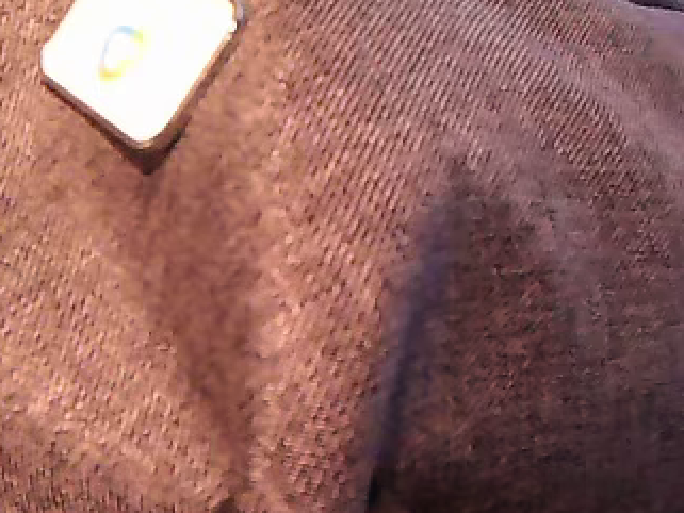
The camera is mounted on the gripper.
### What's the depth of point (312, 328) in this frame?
Roughly 11.5 centimeters from the viewpoint.

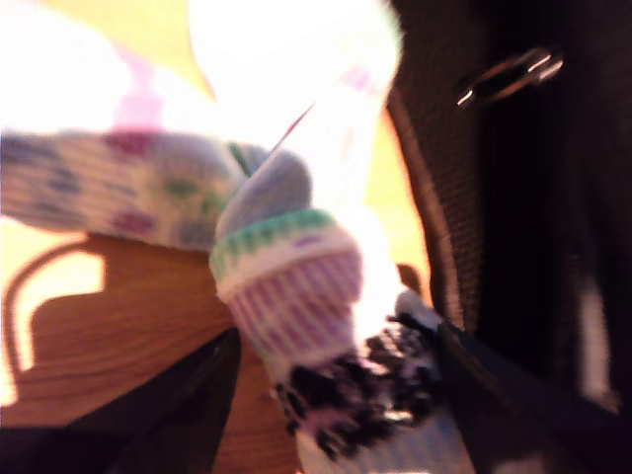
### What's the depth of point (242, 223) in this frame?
Roughly 12.5 centimeters from the viewpoint.

